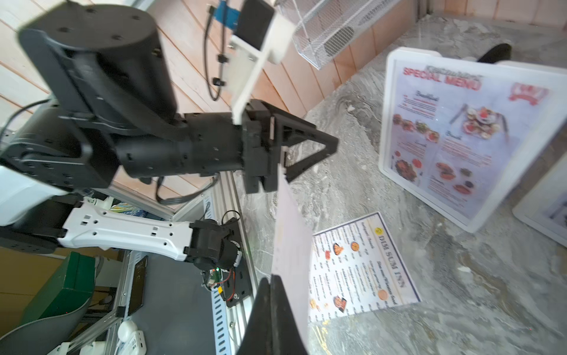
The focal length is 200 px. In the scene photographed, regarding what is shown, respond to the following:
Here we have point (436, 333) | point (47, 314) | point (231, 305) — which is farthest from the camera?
point (47, 314)

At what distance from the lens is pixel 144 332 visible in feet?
1.838

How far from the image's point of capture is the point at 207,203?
681 millimetres

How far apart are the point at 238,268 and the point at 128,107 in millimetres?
429

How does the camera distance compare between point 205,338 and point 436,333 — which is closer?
point 436,333

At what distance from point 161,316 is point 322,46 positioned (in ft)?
2.541

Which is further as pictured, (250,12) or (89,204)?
(89,204)

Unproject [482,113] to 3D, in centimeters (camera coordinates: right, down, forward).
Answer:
(22.0, -6.0, 20.7)

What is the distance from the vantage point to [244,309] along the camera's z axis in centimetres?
42.9

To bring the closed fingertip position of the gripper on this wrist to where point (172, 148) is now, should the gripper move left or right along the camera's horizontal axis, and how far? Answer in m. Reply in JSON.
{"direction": "left", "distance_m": 0.082}

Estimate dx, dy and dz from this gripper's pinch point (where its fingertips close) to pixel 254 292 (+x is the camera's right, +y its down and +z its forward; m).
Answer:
(-0.039, 0.188, 0.340)

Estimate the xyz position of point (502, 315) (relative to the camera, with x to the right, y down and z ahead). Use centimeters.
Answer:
(28.3, 16.0, 24.3)

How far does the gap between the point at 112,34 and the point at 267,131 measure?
0.357ft

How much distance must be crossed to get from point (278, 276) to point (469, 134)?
276 millimetres

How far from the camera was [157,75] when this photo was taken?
0.124 meters

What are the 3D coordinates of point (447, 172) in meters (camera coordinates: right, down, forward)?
(0.246, -0.003, 0.277)

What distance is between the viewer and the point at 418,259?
31.1cm

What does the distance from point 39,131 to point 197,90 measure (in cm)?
44.9

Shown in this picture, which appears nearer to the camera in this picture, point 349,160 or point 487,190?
point 487,190

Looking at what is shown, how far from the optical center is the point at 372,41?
577 millimetres

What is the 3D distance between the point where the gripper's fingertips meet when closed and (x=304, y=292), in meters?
0.045

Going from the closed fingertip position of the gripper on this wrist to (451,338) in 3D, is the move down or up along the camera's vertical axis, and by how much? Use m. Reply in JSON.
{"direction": "down", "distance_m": 0.146}

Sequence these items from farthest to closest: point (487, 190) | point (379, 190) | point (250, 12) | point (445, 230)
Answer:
point (379, 190) > point (445, 230) > point (487, 190) > point (250, 12)

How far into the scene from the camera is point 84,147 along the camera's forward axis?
0.488 ft

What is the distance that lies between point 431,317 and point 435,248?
3.52 inches

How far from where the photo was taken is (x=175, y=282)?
1.919ft

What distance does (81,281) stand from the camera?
0.917 metres
